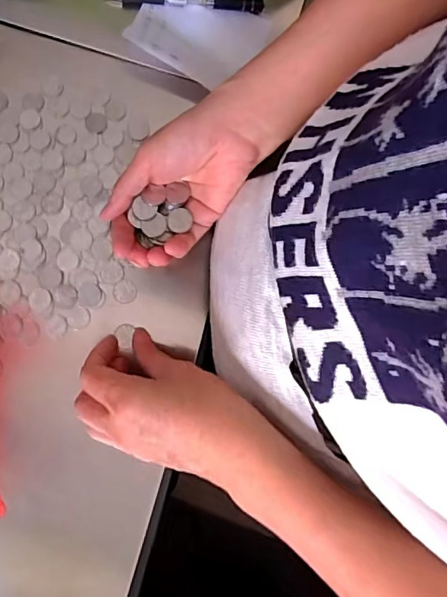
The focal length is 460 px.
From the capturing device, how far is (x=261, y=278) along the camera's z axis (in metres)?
0.288

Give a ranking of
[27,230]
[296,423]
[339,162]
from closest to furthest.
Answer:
[339,162], [296,423], [27,230]

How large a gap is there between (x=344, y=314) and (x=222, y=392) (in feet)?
0.364

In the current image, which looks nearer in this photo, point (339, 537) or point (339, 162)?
point (339, 162)

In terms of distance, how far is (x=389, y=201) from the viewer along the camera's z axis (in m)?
0.184

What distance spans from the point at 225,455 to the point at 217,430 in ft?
0.045

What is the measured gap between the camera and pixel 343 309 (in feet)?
0.742

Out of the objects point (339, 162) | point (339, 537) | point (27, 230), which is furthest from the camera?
point (27, 230)

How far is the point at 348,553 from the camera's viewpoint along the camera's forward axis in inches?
10.98

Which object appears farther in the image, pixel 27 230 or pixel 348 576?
pixel 27 230

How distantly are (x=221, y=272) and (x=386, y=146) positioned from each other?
0.512 ft

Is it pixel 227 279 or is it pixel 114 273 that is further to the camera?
pixel 114 273

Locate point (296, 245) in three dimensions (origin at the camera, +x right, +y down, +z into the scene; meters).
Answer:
(0.034, -0.028, 0.238)

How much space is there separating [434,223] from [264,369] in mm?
156

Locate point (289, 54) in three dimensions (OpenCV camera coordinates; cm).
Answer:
(4.2, -15.3, 27.6)

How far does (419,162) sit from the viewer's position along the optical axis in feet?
0.557

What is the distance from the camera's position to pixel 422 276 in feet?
0.593

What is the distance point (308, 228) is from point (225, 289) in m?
0.098

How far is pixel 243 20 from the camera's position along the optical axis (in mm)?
369

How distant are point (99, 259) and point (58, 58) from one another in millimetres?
179

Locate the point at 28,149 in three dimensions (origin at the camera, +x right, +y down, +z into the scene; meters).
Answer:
(-0.161, -0.121, 0.344)

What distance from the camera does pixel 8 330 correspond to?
1.143 ft

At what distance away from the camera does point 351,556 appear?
0.279 m
